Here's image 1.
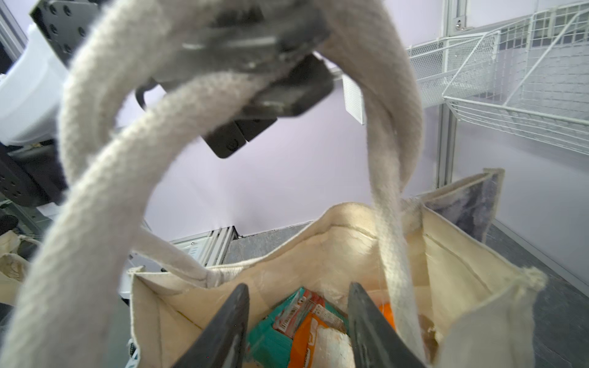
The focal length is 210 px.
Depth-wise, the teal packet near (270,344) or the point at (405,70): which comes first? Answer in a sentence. In the depth comparison of the teal packet near (270,344) and the point at (405,70), the closer one is the point at (405,70).
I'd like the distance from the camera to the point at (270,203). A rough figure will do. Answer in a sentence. Measured from the camera, the point at (270,203) is 71 cm away.
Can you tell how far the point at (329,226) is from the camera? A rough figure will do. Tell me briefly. The depth of the point at (329,226) is 24 cm.
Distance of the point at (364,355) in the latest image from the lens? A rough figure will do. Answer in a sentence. In camera coordinates, the point at (364,355) in the latest image has a depth of 7 cm.
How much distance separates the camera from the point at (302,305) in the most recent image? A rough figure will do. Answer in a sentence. The point at (302,305) in the most recent image lies at roughly 28 cm from the camera.
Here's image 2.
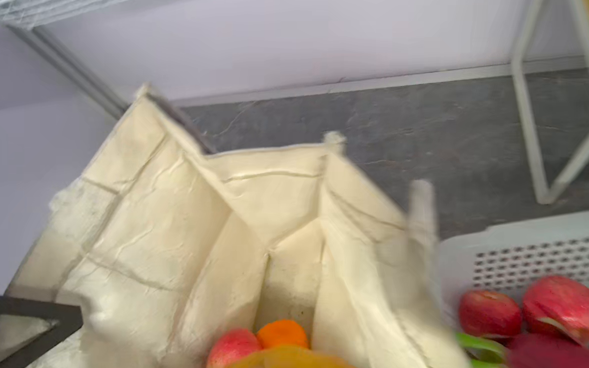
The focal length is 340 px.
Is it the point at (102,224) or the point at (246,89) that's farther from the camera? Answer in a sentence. In terms of distance to the camera, between the point at (102,224) and the point at (246,89) the larger belongs to the point at (246,89).
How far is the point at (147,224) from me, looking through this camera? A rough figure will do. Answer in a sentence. In camera coordinates, the point at (147,224) has a depth of 27 cm.
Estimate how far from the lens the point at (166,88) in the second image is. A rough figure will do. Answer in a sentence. From the lens, the point at (166,88) in the second image is about 69 cm away.
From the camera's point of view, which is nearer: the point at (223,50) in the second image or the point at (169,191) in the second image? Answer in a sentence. When the point at (223,50) in the second image and the point at (169,191) in the second image are compared by distance to the camera, the closer is the point at (169,191) in the second image.
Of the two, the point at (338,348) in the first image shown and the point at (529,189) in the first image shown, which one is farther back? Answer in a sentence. Of the point at (338,348) in the first image shown and the point at (529,189) in the first image shown, the camera is farther from the point at (529,189) in the first image shown.
